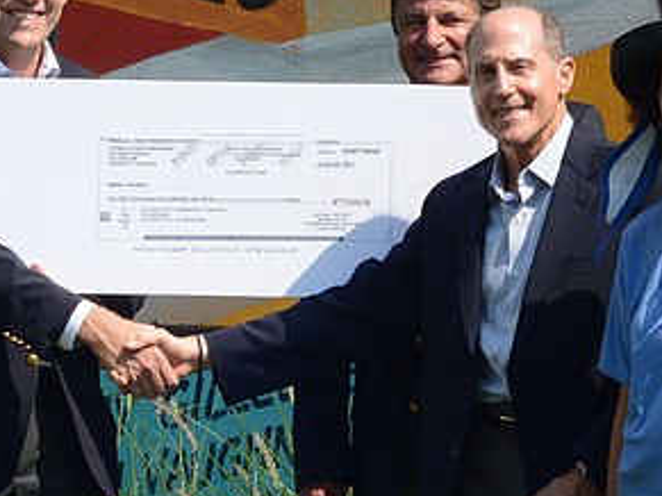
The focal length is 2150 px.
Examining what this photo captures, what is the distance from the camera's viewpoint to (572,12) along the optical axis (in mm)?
8739

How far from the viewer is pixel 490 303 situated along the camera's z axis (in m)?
5.06

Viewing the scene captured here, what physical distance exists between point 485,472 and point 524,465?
0.38ft

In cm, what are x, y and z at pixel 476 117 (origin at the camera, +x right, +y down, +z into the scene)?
(35, -31, 527)

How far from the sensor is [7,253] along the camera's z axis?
17.0 feet

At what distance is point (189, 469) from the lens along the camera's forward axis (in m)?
8.04

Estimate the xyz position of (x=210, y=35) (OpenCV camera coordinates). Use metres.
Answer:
(-0.50, -0.87, 8.90)

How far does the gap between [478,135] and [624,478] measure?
4.07ft

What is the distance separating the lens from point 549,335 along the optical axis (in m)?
4.94

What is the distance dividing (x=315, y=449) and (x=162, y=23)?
11.8 feet

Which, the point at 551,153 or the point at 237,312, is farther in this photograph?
the point at 237,312

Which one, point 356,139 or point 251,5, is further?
point 251,5

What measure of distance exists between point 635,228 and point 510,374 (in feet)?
1.63

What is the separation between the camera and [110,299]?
566 centimetres

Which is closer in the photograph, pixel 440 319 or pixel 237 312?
pixel 440 319

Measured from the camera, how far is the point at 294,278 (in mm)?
5459

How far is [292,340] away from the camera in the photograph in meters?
5.38

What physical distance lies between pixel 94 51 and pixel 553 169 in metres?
4.20

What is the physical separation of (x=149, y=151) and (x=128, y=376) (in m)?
0.59

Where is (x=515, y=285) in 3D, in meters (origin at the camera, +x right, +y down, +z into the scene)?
(0.42, 0.09, 5.03)

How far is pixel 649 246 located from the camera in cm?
461
